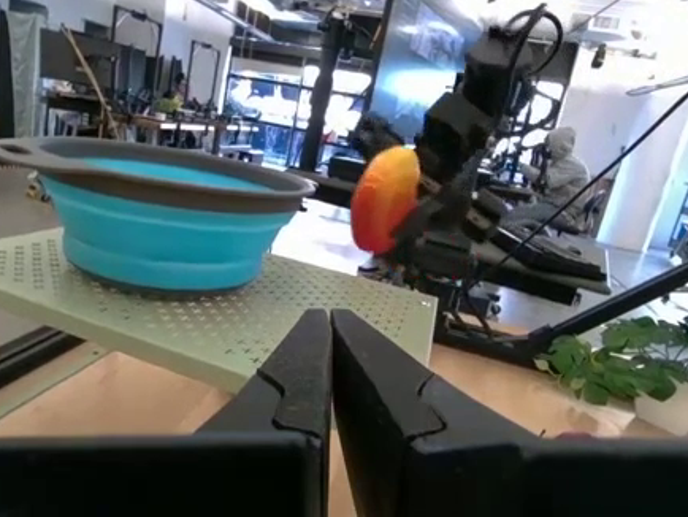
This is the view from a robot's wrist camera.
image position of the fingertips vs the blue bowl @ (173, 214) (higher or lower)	lower
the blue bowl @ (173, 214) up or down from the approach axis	down
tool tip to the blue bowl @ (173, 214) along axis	17.8 centimetres
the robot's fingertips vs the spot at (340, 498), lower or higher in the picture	higher
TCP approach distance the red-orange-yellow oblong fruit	38.4 centimetres
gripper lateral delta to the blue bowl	left by 7.0 centimetres
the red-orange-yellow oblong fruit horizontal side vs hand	right
